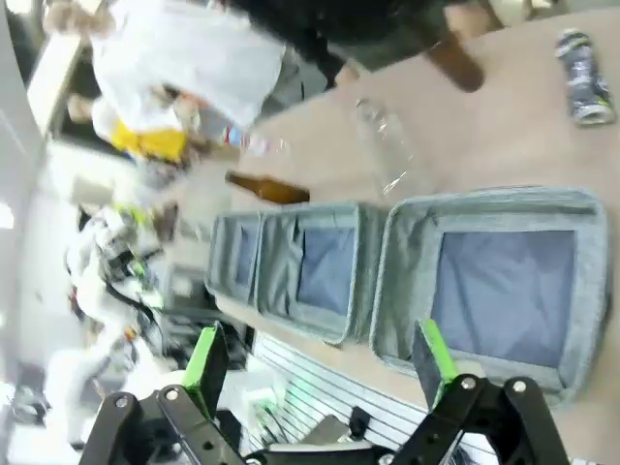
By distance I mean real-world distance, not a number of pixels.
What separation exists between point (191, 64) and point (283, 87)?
379mm

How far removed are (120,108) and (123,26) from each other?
0.345 metres

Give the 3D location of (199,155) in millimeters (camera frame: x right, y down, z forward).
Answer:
(-918, -690, 2723)

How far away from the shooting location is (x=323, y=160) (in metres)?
0.766

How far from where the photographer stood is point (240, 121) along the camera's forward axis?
130.5 cm

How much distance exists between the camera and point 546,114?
1.237 ft

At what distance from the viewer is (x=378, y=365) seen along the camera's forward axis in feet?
1.781

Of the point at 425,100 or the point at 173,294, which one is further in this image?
the point at 173,294

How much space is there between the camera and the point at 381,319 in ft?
1.538

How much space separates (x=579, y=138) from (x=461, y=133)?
0.625 ft

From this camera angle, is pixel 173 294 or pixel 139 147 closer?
pixel 173 294

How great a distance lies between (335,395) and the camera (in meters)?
0.792

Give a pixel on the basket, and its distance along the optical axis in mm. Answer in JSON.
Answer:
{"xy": [591, 281], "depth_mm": 294}

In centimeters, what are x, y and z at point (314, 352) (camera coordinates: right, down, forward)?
(0.7, 22.7, 67.9)

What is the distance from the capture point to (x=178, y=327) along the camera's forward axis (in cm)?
216.7

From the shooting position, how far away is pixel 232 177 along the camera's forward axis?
0.726m

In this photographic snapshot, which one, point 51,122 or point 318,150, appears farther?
point 51,122

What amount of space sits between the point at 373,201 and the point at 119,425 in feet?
1.916
